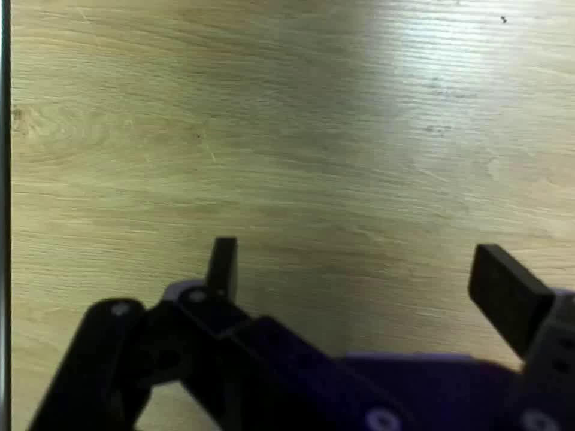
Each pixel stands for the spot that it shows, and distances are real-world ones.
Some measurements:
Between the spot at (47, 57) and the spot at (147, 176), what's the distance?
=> 0.121 metres
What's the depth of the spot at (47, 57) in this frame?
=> 0.332 metres
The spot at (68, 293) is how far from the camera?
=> 0.364 metres
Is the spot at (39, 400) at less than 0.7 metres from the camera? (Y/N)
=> Y
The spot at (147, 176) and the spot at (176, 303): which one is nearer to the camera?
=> the spot at (176, 303)
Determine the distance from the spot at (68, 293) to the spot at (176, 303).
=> 0.300 metres
